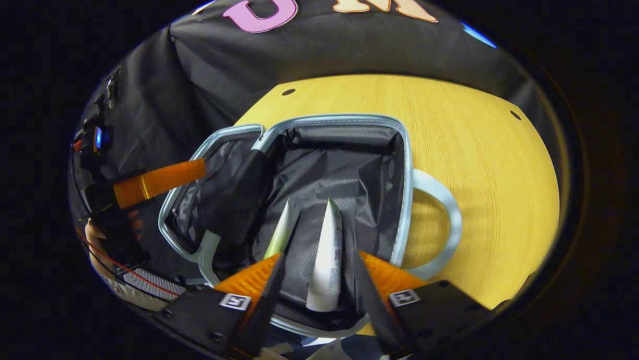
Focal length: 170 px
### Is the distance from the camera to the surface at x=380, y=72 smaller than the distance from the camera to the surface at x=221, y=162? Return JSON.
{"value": false}

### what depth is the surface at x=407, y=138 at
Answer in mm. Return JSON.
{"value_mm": 193}

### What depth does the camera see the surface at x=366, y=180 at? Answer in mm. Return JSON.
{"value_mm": 253}

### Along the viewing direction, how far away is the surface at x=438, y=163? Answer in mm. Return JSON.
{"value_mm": 226}

